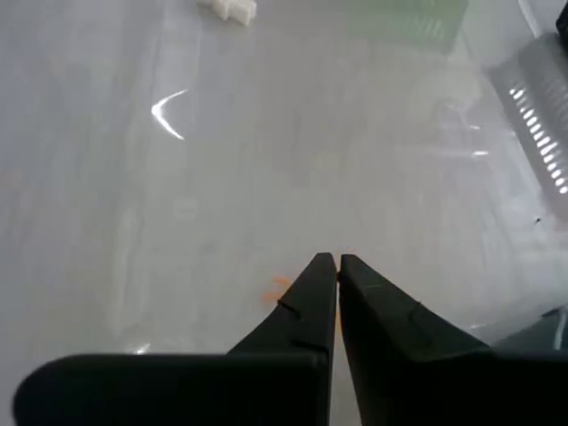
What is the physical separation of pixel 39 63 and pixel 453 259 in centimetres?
21.5

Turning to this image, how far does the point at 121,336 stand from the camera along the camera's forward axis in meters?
0.141

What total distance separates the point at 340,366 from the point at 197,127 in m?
0.124

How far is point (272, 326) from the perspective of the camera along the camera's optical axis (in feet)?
0.220

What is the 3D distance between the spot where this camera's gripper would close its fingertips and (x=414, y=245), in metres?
0.083

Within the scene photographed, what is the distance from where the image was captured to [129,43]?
0.656ft

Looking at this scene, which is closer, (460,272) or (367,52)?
(460,272)

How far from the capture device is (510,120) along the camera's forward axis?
0.230m

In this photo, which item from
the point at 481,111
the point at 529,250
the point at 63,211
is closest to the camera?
the point at 63,211

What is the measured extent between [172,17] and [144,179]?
10.3 centimetres

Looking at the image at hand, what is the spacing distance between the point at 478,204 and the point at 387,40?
11.9 centimetres

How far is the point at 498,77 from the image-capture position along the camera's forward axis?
246 mm

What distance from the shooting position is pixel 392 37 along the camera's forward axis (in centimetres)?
24.2

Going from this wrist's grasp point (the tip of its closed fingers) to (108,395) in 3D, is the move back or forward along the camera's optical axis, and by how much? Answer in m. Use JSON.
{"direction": "back", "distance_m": 0.073}

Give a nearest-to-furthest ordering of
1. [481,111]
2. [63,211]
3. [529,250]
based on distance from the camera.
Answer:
[63,211] → [529,250] → [481,111]

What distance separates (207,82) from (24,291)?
0.402ft

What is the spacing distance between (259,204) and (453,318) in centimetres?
10.0

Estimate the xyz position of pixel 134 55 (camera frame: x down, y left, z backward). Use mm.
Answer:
(-79, 75, -197)

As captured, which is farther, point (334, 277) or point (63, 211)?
point (63, 211)

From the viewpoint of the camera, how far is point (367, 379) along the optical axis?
0.079 metres

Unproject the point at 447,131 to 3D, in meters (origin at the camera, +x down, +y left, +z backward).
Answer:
(-0.047, -0.094, -0.215)

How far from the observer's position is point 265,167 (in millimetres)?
182

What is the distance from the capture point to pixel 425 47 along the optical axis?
244 millimetres

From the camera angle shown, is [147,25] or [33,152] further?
[147,25]

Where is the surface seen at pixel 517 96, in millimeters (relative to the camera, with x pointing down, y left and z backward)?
(-76, -153, -241)

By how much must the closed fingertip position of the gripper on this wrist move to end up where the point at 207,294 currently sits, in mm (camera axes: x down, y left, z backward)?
(13, 47, -44)

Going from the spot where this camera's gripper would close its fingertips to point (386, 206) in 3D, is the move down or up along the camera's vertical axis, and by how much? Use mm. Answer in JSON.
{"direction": "up", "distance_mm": 21}
